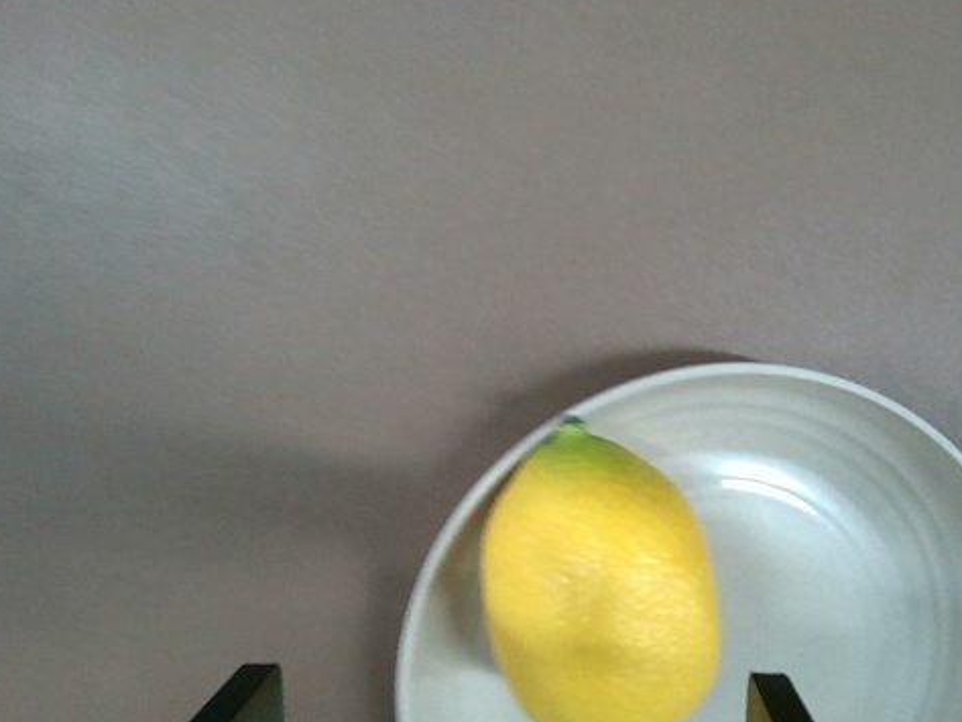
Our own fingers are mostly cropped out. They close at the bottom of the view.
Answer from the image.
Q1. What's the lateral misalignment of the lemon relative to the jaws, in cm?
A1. 1.8 cm right

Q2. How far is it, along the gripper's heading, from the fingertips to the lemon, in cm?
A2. 2.5 cm

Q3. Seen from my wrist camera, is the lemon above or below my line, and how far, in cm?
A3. 2.3 cm up

